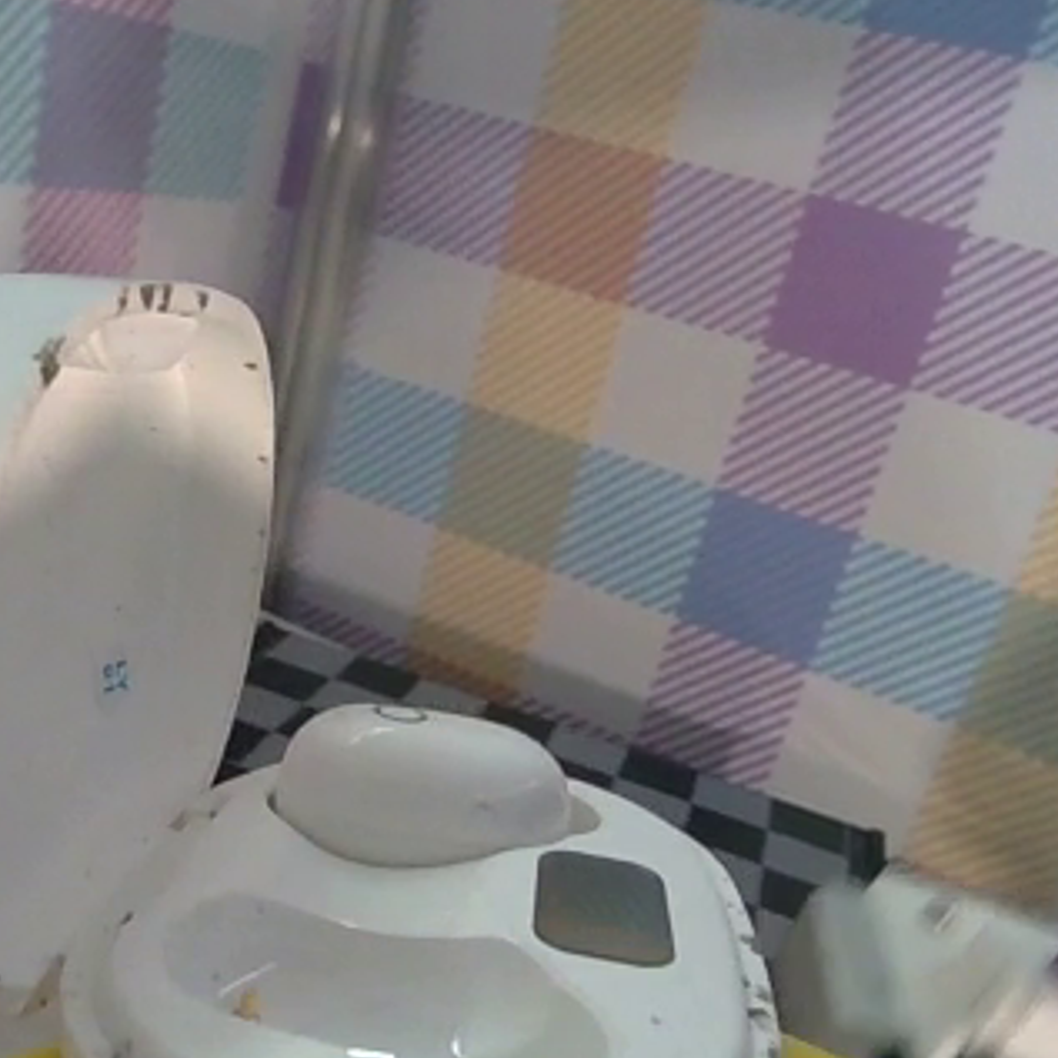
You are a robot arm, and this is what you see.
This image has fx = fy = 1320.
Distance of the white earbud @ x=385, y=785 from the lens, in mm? Estimated at 78 mm.
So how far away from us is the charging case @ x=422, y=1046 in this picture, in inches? About 2.4 in.
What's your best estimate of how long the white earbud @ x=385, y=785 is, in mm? I'd guess 18 mm.
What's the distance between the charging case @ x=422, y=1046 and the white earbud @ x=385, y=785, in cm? Looks like 2.0 cm.
